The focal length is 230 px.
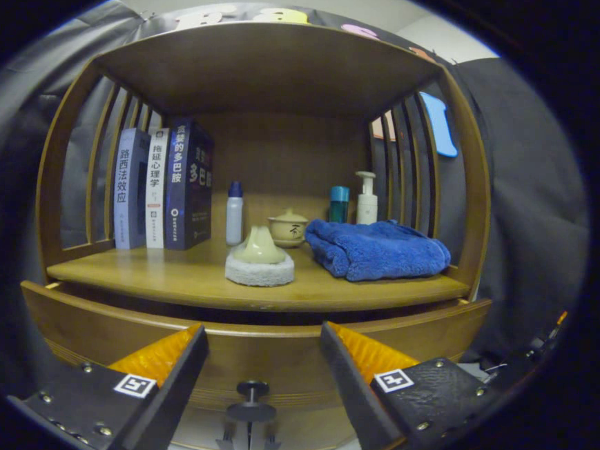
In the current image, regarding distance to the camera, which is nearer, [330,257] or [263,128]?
[330,257]

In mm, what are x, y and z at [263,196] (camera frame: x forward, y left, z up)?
(517, 83, 77)

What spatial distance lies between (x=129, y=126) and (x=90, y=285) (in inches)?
13.99

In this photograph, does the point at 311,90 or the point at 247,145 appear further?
the point at 247,145

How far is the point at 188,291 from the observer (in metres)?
0.17

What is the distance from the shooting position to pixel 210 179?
47.5cm

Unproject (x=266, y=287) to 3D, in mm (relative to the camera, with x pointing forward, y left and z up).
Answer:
(209, 32, -69)

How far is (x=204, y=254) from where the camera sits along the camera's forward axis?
0.33 metres

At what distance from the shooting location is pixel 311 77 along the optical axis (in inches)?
13.32

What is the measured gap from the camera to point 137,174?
313mm

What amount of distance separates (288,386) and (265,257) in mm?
142

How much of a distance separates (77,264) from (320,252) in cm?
33.5

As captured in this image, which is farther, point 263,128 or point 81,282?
point 263,128

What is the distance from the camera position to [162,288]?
0.17m

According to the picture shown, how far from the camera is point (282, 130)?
0.51 meters

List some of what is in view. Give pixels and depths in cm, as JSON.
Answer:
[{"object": "little teacup", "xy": [287, 228], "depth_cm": 41.2}, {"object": "wooden cabinet", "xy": [259, 290], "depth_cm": 19.9}, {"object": "blue towel", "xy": [377, 249], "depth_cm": 24.0}]

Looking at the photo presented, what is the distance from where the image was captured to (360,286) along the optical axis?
22.7 centimetres

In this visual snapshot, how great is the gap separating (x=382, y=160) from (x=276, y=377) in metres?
0.54
